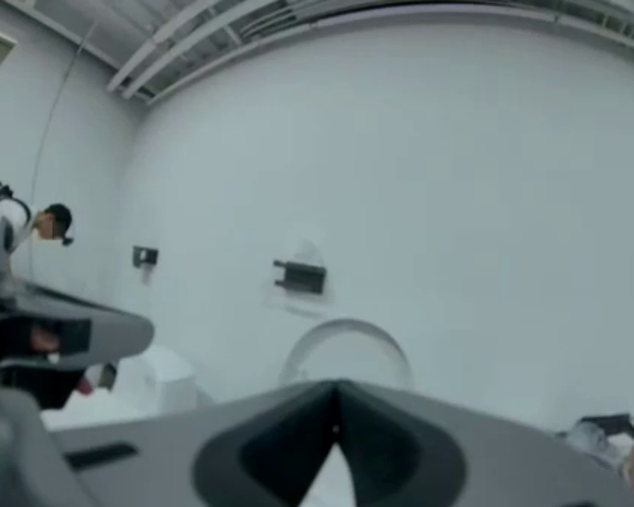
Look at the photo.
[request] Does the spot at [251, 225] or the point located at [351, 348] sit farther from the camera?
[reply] the spot at [251, 225]
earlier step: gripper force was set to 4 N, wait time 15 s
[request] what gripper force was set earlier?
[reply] 4 N
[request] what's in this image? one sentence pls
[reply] A wide-angle gripper camera view of a tall pale wall with two dark objects on it, grey gripper parts along the bottom and a person in a dark cap at the left.
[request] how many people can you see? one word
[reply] One
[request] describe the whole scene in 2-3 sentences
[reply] The view is mostly a big plain pale wall, with pipes or beams running along the ceiling above it. Two small dark objects are on the wall, and a pale ring-like shape sits below one of them. A person in a dark cap is leaning in at the left, and the grey gripper with its dark fingers fills the bottom edge.
